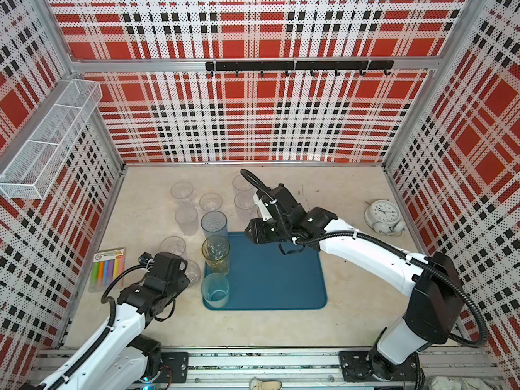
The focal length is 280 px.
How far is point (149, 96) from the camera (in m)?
1.025
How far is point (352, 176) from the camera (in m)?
1.182
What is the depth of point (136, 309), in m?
0.559
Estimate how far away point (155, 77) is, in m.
0.963
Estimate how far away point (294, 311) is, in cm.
84.0
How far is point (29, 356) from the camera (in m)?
0.743
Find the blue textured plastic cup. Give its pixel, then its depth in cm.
(213, 222), 94.2 cm
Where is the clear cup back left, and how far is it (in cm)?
(209, 201), 108.1 cm
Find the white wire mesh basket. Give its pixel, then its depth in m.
(35, 167), 0.707 m
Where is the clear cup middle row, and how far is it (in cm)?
(210, 201), 108.2 cm
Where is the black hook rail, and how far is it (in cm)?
(287, 66), 89.6 cm
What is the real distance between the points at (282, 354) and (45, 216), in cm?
77.4
